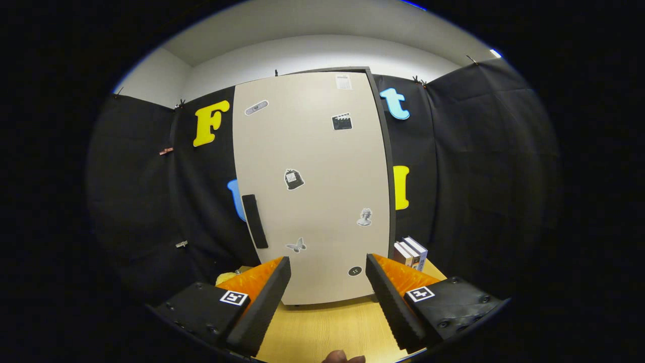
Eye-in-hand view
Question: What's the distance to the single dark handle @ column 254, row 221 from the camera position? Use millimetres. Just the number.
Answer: 362

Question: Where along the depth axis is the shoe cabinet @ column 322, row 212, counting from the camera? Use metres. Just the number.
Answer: 0.382

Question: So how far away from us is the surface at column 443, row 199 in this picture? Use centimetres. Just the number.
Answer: 102.6

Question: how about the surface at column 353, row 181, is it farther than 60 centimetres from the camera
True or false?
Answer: false

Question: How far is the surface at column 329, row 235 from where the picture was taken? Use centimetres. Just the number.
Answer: 39.1

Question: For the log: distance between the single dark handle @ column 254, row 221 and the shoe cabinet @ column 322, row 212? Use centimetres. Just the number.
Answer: 16.6

